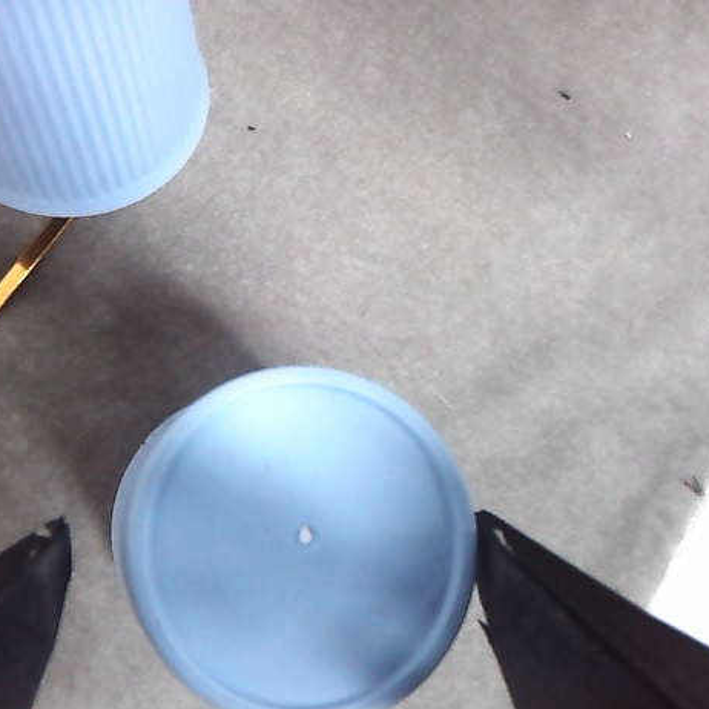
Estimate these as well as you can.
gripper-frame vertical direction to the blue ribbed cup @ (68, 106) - up
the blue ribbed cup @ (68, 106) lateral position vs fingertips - 5 cm left
